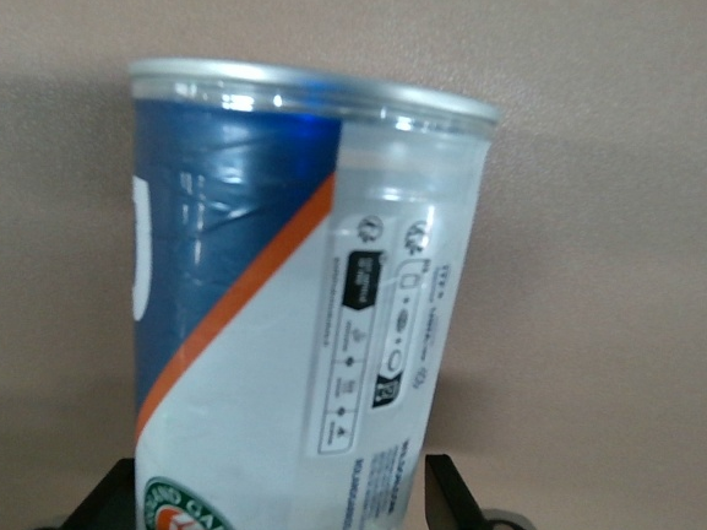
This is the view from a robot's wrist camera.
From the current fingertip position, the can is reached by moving 1 cm right, 7 cm up and 7 cm back.
